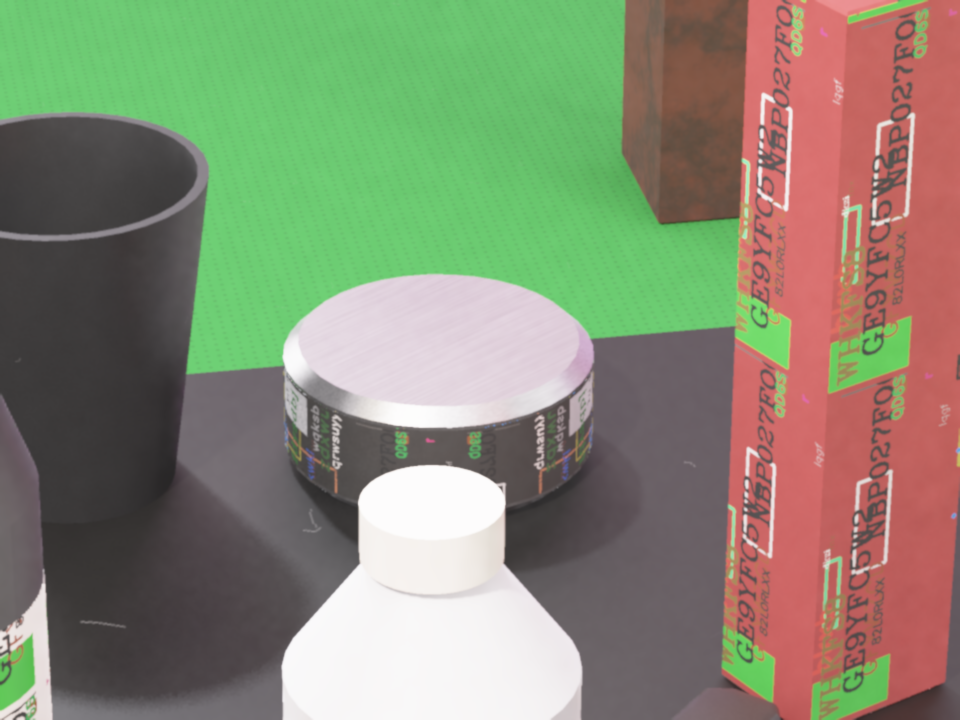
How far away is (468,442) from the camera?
3.494 ft

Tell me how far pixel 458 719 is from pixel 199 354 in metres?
2.358

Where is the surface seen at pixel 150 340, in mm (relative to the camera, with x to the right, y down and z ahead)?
(-87, -5, 1055)

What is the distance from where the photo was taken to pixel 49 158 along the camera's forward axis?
43.08 inches

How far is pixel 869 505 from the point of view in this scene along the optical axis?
96.6 cm

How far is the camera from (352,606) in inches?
32.74

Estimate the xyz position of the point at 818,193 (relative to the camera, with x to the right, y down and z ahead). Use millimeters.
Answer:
(78, -38, 923)

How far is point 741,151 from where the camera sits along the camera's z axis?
3352 millimetres

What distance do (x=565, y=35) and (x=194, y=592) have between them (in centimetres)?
270.2

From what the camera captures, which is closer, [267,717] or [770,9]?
[770,9]

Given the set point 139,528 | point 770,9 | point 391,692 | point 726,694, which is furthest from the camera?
point 139,528

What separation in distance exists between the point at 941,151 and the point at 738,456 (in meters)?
0.097

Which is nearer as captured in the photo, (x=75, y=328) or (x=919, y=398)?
(x=919, y=398)

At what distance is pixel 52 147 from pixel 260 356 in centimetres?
207.4

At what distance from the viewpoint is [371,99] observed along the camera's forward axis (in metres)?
3.594

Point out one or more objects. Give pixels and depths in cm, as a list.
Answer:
- cup (98,303): 103.8 cm

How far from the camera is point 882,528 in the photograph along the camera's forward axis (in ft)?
3.190

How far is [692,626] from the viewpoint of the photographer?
1.034 m
